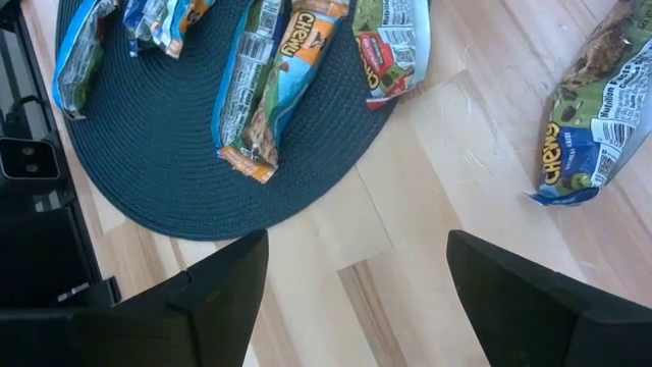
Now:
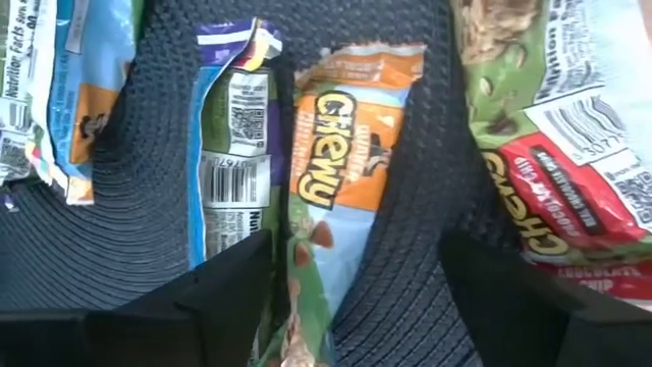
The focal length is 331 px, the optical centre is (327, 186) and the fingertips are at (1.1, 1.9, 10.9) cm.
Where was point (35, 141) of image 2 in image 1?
[159, 21]
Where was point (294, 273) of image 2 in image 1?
[268, 82]
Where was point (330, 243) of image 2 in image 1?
[287, 70]
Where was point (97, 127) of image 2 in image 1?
[194, 18]
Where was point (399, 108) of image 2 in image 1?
[332, 24]
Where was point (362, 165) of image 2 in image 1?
[310, 43]
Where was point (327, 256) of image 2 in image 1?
[284, 75]
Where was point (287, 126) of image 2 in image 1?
[284, 26]
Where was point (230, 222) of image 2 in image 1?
[246, 66]
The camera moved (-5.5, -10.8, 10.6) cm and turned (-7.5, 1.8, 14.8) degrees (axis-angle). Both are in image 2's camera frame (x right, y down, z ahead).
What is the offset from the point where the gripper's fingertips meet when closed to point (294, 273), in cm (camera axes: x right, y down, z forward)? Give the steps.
In image 1: (268, 82)
Lens distortion: small
With the camera's turn undone = (268, 82) rotated by (7.5, -1.8, -14.8) degrees = (222, 53)
Parallax in y = 53 - 273 = -220 px
Pixels from centre = 53 - 186 = -133 px
Depth = (focal length * move down - pixels from centre * move ahead) / parallax = (331 * (-10.8) - (-133) * 10.6) / (-220) = (-3574.8 - (-1409.8)) / (-220) = -2165 / (-220) = 9.8 cm
Right of the camera = (x - centre x) * depth / focal length = (294 - 327) * 9.8 / 331 = -1.0 cm
Down from the camera = (y - centre y) * depth / focal length = (273 - 186) * 9.8 / 331 = 2.6 cm
Offset = (right, down, depth) - fingertips = (-1.0, 2.6, 9.8) - (1.1, 1.9, 10.9) = (-2.1, 0.7, -1.1) cm
Between the fingers? maybe
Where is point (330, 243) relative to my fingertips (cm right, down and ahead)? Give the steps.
In image 1: (287, 70)
Lens distortion: small
With the camera's turn undone = (287, 70) rotated by (7.5, -1.8, -14.8) degrees = (238, 35)
Parallax in y = 35 - 243 = -208 px
Pixels from centre = 35 - 186 = -151 px
Depth = (focal length * move down - pixels from centre * move ahead) / parallax = (331 * (-10.8) - (-151) * 10.6) / (-208) = (-3574.8 - (-1600.6)) / (-208) = -1974.2 / (-208) = 9.5 cm
Right of the camera = (x - centre x) * depth / focal length = (330 - 327) * 9.5 / 331 = 0.1 cm
Down from the camera = (y - centre y) * depth / focal length = (243 - 186) * 9.5 / 331 = 1.6 cm
Offset = (right, down, depth) - fingertips = (0.1, 1.6, 9.5) - (1.1, 1.9, 10.9) = (-1.0, -0.3, -1.4) cm
Between the fingers? yes
